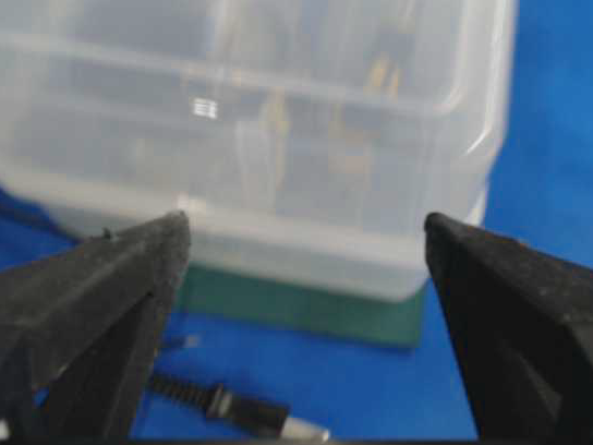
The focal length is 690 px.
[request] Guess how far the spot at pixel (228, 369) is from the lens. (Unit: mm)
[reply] 294 mm
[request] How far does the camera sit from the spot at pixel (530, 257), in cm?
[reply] 12.4 cm
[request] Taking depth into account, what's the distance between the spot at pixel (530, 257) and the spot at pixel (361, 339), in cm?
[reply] 18.1 cm
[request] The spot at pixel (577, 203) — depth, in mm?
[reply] 328 mm
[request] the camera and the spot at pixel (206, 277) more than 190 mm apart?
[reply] yes
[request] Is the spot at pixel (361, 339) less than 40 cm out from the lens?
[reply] yes
